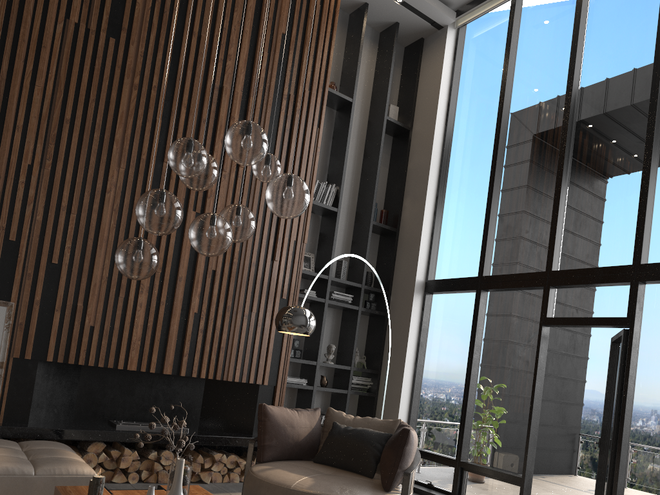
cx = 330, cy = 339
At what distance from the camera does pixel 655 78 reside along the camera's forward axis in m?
5.00

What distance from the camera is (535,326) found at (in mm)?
5745

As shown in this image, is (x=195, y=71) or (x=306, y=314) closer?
(x=306, y=314)

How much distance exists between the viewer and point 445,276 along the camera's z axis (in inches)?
271

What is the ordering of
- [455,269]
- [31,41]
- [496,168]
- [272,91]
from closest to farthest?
[31,41], [272,91], [496,168], [455,269]

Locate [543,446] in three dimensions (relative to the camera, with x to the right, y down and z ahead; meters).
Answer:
(3.60, 1.81, 9.50)

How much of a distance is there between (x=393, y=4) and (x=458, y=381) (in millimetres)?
4607

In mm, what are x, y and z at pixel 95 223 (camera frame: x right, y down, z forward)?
(-2081, -1025, 5012)

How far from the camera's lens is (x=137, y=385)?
18.8ft

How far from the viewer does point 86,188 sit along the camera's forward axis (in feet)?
16.3

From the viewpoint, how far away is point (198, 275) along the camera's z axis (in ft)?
18.2

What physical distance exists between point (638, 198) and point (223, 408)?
4525mm

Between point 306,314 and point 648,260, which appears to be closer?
point 306,314

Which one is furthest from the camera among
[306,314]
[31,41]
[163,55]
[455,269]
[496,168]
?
[455,269]

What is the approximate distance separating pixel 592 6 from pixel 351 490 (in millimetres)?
5387

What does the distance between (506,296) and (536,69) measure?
2530 millimetres

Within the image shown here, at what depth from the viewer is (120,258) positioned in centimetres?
307

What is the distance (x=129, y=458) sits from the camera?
5.07 meters

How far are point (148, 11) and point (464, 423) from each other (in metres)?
5.14

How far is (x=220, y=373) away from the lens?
573 cm

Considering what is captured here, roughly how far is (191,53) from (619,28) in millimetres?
4145

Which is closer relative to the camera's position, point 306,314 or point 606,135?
point 306,314

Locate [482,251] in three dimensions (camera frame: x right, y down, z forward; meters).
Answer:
(1.71, -0.98, 6.32)
